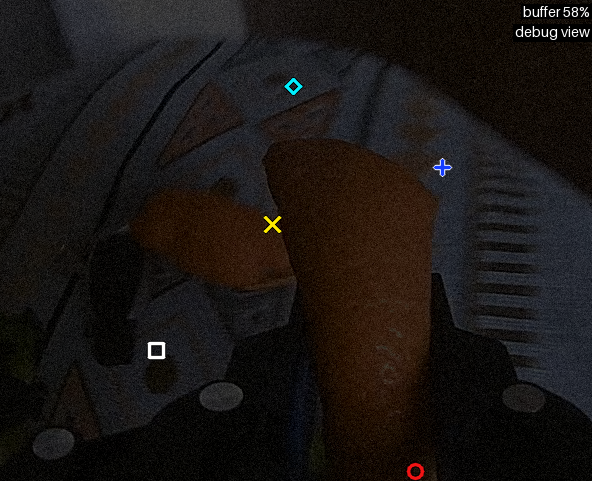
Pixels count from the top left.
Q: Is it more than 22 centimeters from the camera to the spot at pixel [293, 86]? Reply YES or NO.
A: YES
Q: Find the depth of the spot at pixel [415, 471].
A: 8.6 centimeters
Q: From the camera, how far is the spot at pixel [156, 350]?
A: 23.7 centimeters
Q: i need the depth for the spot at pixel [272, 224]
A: 23.9 centimeters
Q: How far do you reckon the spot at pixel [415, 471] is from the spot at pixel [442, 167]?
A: 20.1 centimeters
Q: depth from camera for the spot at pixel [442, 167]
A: 26.5 centimeters
